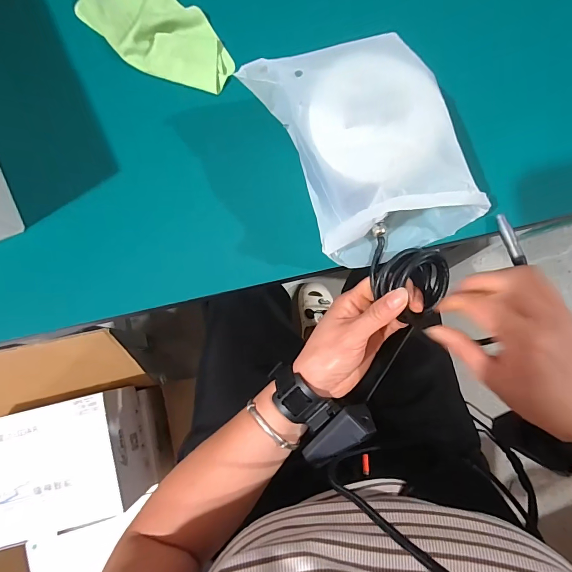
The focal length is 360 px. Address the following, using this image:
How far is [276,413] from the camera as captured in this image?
32.7 cm

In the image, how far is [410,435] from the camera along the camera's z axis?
1.593ft

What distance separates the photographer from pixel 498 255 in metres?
1.07

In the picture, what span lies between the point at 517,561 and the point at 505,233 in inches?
10.07

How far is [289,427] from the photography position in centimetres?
32.8

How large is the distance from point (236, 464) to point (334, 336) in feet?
0.47

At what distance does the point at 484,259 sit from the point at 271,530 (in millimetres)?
1068

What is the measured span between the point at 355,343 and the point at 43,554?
84.2 cm

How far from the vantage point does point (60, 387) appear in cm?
77.1

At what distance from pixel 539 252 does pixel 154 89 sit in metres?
1.22

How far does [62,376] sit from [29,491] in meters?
0.21

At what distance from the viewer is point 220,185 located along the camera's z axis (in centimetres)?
34.9

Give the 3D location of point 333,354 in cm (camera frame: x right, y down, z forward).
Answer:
(4.2, 6.0, 30.8)

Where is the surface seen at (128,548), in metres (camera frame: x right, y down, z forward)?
(-0.130, 0.218, 0.298)

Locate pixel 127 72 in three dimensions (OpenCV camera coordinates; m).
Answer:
(-0.145, -0.197, 0.360)

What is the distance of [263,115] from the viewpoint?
0.35 meters

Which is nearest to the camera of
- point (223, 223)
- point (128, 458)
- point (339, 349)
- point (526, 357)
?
point (526, 357)

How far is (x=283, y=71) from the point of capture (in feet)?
0.89

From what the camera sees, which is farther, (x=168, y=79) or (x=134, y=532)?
(x=168, y=79)

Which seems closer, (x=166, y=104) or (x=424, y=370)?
(x=166, y=104)

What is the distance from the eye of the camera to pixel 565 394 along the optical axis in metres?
0.24

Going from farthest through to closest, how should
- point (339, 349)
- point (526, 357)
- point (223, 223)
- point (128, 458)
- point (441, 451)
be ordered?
point (128, 458)
point (441, 451)
point (223, 223)
point (339, 349)
point (526, 357)

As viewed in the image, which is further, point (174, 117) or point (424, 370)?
point (424, 370)
